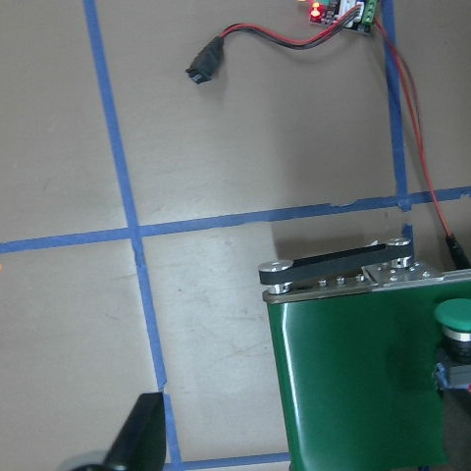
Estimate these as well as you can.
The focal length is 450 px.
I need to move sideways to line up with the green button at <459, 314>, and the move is 12.4 cm right.
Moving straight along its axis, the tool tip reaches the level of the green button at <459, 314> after 16.1 cm.
